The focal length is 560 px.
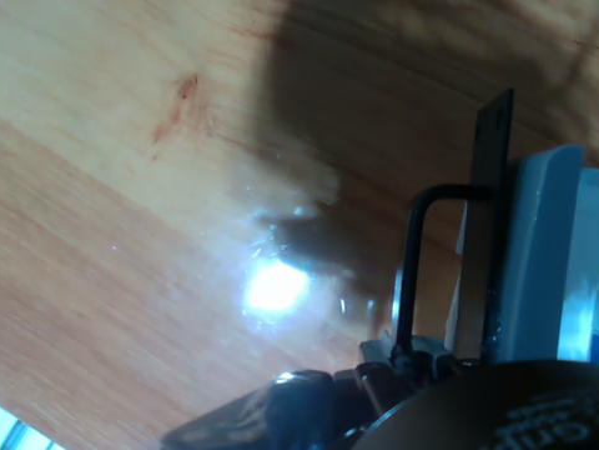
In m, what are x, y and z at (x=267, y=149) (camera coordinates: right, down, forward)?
(-0.021, -0.049, 0.369)

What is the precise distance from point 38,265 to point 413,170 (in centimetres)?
25.5

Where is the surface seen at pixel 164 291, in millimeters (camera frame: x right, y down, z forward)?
(-90, 44, 375)

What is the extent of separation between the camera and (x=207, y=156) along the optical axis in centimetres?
37.0

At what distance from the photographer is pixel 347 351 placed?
0.37 m

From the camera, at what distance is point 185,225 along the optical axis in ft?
1.22

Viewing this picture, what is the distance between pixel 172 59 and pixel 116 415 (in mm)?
237

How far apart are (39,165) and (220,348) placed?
168mm

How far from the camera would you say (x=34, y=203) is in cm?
37.4

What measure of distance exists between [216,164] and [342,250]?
0.10 metres

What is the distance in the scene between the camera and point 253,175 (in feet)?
1.21

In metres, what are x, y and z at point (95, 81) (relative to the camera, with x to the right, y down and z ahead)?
(-0.132, -0.093, 0.370)

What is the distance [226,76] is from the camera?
1.207 ft

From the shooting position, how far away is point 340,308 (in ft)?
1.22

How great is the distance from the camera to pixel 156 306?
0.38m

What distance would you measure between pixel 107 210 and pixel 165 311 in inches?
3.01

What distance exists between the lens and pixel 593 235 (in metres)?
0.32

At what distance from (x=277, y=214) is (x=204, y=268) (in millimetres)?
60
